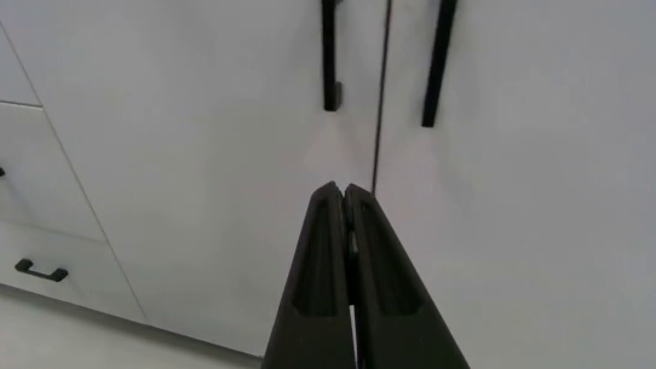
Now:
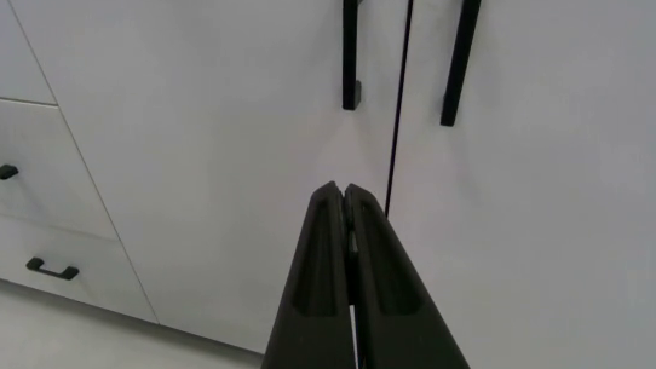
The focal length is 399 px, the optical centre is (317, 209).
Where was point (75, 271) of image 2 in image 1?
[64, 273]
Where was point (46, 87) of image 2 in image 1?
[30, 89]
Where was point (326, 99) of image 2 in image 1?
[308, 101]
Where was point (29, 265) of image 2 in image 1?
[18, 267]
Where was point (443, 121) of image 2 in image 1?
[424, 122]
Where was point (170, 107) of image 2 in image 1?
[154, 108]
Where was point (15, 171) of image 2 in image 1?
[1, 172]
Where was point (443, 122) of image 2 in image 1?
[424, 124]
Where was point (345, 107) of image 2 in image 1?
[327, 108]
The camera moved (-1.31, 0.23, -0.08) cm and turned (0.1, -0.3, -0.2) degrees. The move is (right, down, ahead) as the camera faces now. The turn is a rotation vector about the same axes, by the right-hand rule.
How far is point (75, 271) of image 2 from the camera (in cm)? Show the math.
In image 1: (64, 273)
Lens distortion: small
With the camera's turn undone = (64, 273) rotated by (-0.1, 0.3, 0.2) degrees = (67, 273)
Shift in x = 67 - 75 = -8 px, too small to triangulate
Depth ~ 69.5 cm
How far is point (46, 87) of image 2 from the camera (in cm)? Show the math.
In image 1: (30, 89)
Lens distortion: small
With the camera's turn undone = (30, 89) rotated by (-0.1, 0.3, 0.2) degrees = (34, 89)
Shift in x = 34 - 46 = -12 px
Pixels from centre = 34 - 317 = -283 px
Depth = (focal length * move right - pixels from centre * move ahead) / shift = (399 * (-1.31) - (-283) * (-0.08)) / (-12) = (-522.69 - 22.64) / (-12) = -545.33 / (-12) = 45.4 cm
